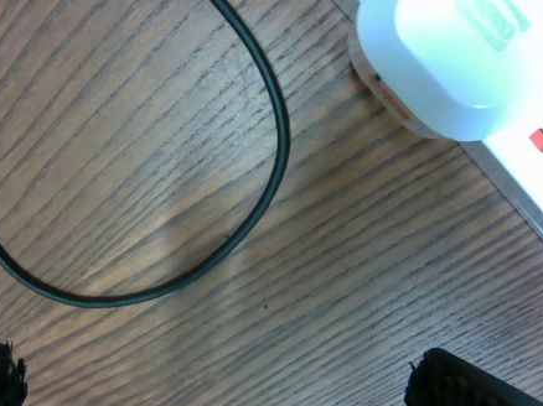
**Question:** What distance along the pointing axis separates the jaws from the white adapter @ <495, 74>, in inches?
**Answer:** about 1.1 inches

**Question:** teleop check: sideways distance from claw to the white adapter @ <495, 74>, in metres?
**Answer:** 0.064 metres to the right

